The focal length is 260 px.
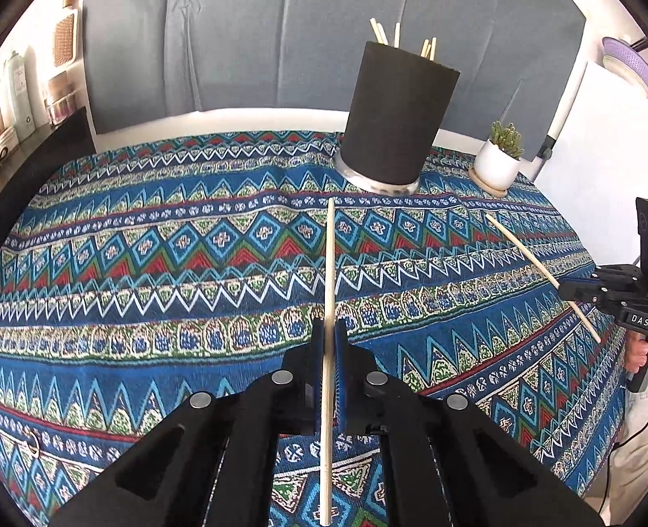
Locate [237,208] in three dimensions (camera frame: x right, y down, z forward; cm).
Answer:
(-8.2, -5.2, 23.7)

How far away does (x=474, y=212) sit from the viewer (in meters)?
0.310

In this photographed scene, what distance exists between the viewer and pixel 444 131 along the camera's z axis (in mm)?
509

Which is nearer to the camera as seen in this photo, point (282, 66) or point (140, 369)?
point (140, 369)

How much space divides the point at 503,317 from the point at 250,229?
25.0 cm

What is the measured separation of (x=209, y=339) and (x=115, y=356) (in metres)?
0.074

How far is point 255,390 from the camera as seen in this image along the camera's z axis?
74mm

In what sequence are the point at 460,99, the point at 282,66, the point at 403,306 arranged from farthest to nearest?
the point at 460,99 → the point at 282,66 → the point at 403,306

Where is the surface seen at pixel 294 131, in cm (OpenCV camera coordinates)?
(-4.4, -19.6, 35.4)

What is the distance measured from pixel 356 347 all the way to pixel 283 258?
0.123m

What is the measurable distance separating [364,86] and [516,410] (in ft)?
1.101

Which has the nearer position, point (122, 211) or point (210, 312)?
point (210, 312)

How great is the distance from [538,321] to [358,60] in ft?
1.585

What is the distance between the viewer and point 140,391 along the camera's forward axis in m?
0.121

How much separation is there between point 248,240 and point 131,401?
0.156 metres

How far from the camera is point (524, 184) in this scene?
0.457 m

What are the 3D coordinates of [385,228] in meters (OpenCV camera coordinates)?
(0.060, -0.034, 0.250)

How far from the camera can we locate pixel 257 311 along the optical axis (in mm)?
173

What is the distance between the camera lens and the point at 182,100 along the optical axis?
1.160 feet

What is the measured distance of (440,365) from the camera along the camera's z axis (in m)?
0.168

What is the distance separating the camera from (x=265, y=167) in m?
0.284

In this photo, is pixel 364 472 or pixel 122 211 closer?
pixel 364 472

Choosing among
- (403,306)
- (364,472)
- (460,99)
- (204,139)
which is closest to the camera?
(364,472)
